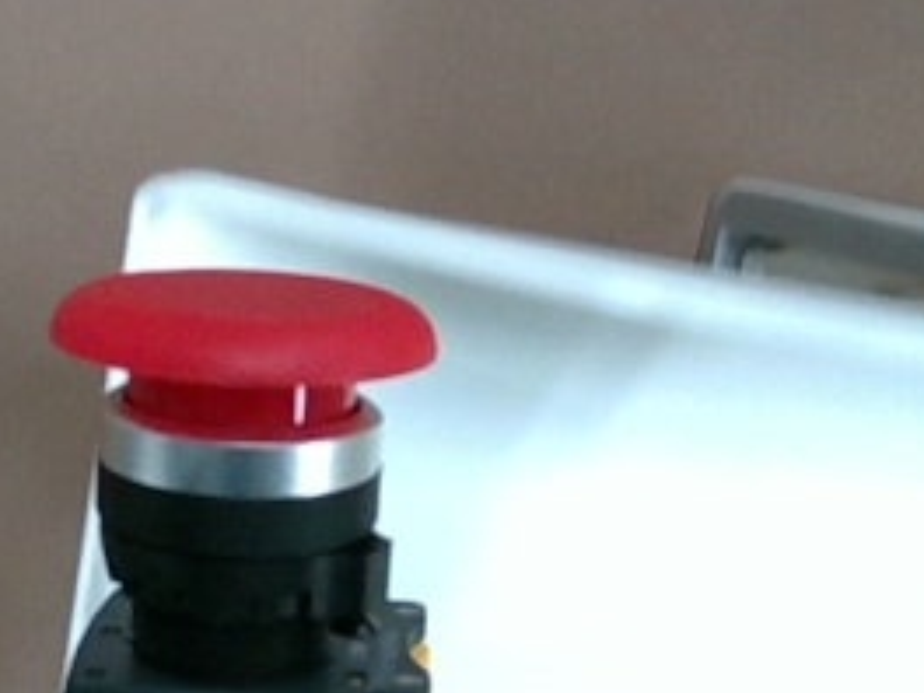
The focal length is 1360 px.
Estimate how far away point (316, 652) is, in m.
0.142
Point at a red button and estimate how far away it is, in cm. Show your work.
Location: (236, 355)
Endpoints: (75, 355), (432, 355)
Span in pixels = 432 - 75 = 357 px
Actual span ~ 3.7 cm
Depth = focal length * actual span / span in pixels = 1360 * 3.7 / 357 = 14.1 cm
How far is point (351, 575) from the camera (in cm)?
14.2
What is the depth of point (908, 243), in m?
0.344
